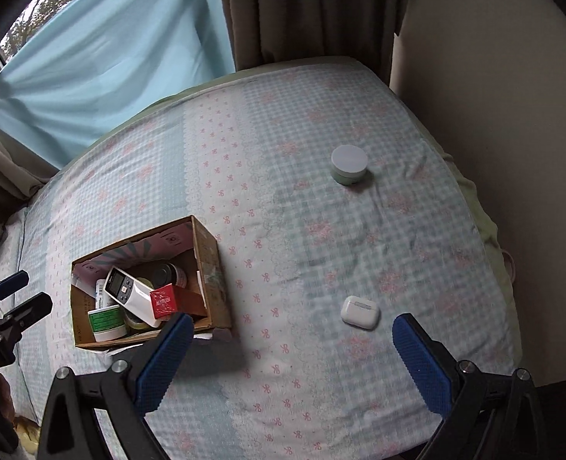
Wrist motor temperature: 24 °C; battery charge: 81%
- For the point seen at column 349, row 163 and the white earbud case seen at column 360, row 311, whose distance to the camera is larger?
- The point seen at column 349, row 163.
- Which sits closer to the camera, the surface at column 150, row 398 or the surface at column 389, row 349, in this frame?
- The surface at column 150, row 398.
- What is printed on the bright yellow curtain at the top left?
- The curtain at the top left is light blue rather than yellow, and no print can be seen on it.
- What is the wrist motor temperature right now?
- 24 °C
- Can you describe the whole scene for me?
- A patterned cloth in pale blue and white covers a bed-like surface, with an open box of small items on the left and two small pale objects lying separately on the right. Curtains hang along the top, and blue-tipped gripper fingers reach in from the lower edge and the left side.
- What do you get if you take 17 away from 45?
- Taking 17 away from 45 leaves 28.
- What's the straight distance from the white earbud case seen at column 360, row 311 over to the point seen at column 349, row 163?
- 25 cm.
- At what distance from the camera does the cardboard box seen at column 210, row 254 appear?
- 35 cm.
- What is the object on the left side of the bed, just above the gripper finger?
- It is an open cardboard box with several small items inside.
